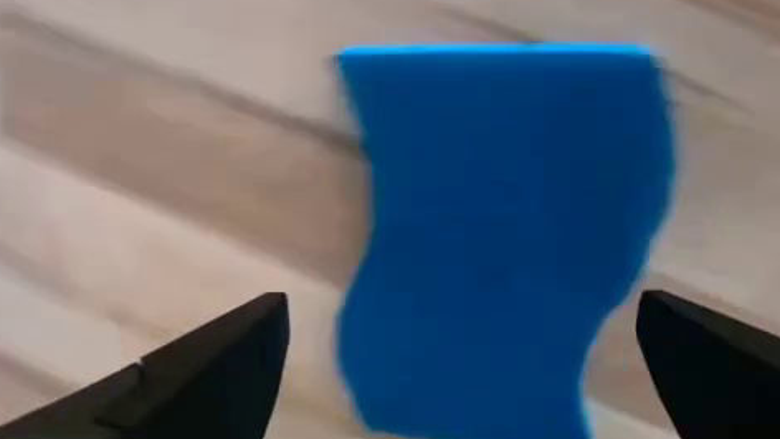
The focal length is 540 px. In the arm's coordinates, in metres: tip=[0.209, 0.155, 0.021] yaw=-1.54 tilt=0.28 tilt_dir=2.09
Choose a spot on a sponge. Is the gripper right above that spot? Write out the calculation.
Sponge: at (503, 236)
Where the gripper would land: (493, 241)
Offset right in the image ~ 0.002 m
Offset up in the image ~ 0.001 m
Image right, in the arm's axes = (cos(yaw), sin(yaw)) = (cos(-1.54), sin(-1.54)) = (0.031, -1.000)
Image up, in the arm's axes = (-sin(yaw), cos(yaw)) = (1.000, 0.031)
Move = offset right * image right + offset up * image up = 0.002 * (0.031, -1.000) + 0.001 * (1.000, 0.031) = (0.001, -0.002) m
Target = tip + move = (0.209, 0.155) + (0.001, -0.002) = (0.210, 0.153) m
Length of the move = sqrt(0.001**2 + (-0.002)**2) = 0.002 m
Lined up (within 0.02 m)? 0.002 < 0.02, so yes
